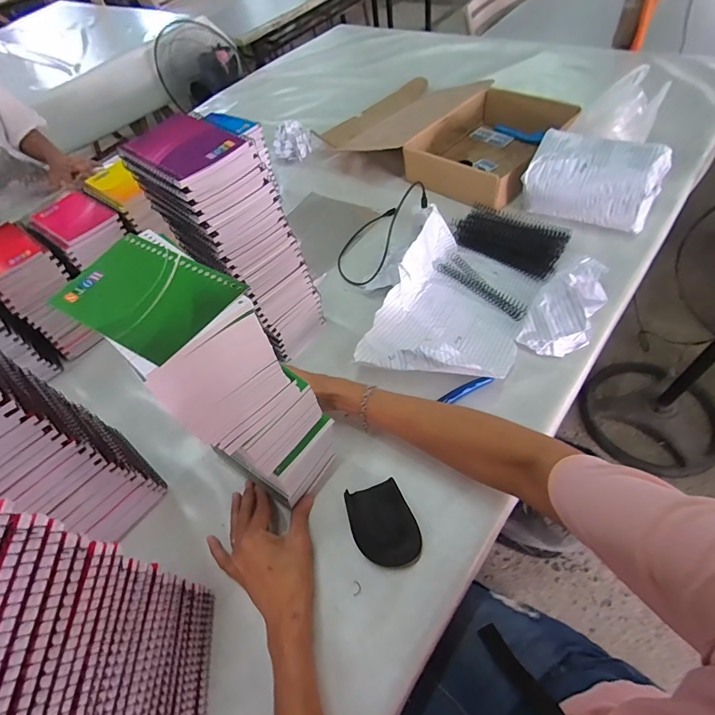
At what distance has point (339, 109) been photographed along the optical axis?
122.8 centimetres

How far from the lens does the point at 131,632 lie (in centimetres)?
29.6

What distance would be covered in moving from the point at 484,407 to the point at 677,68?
105.6 cm

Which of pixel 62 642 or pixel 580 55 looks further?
pixel 580 55

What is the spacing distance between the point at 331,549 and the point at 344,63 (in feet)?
4.681

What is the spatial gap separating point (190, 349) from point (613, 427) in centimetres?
129.3

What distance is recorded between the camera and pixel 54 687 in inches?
8.99

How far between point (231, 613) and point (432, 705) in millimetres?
287

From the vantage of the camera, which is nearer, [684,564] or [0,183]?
[684,564]

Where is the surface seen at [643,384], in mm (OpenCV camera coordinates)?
(916, 87, 1301)

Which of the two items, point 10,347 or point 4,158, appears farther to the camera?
point 4,158

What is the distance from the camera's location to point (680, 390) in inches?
47.81

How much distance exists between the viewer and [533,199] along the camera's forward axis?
65.6 centimetres

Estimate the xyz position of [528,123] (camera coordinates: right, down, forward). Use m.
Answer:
(0.341, -0.467, 0.824)

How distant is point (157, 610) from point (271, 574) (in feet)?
0.329

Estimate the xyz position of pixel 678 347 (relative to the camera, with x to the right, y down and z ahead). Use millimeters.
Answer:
(939, -30, 1187)

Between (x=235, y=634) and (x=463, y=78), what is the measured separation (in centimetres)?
129.6

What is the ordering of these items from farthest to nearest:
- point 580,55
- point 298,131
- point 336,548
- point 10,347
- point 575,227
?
point 580,55
point 298,131
point 575,227
point 10,347
point 336,548

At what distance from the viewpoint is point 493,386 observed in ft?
1.689

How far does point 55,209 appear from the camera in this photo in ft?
2.081

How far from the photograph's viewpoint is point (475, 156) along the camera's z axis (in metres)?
0.823

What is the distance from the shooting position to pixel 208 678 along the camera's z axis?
1.249ft

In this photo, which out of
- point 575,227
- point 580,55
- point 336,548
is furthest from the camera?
point 580,55
